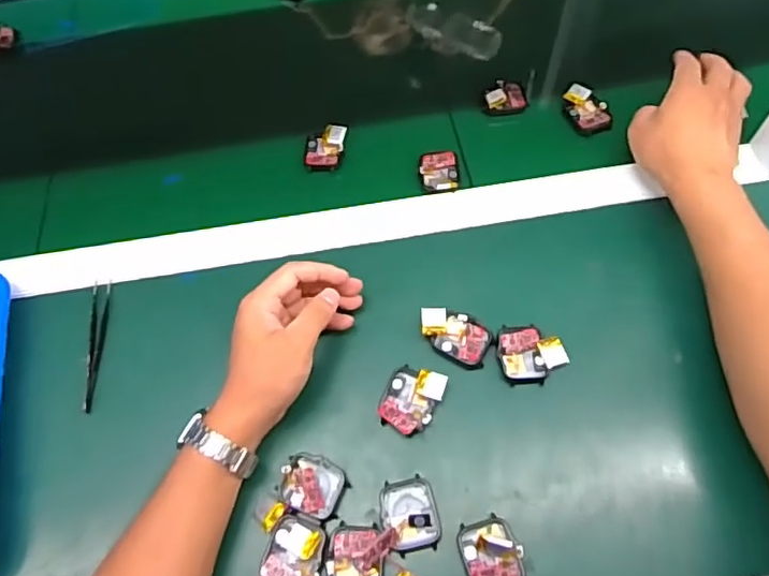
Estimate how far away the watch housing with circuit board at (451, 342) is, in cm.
48.9
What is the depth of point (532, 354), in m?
0.47
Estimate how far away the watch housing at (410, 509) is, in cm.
43.1
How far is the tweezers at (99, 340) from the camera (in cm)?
51.4
